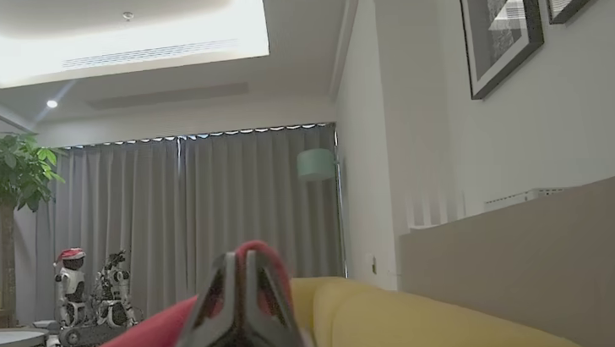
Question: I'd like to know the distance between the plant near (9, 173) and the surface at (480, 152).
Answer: approximately 3.39 meters

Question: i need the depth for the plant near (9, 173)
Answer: approximately 3.12 meters

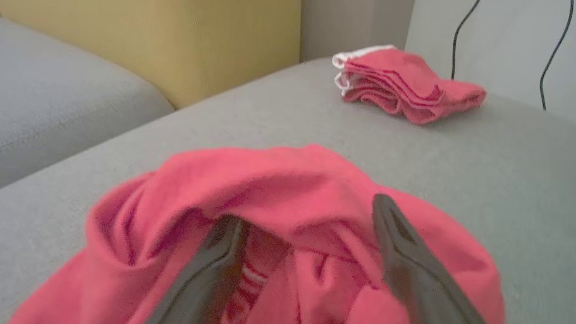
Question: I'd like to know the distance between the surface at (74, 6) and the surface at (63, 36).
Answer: approximately 0.16 meters

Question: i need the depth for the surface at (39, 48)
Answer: approximately 0.66 meters

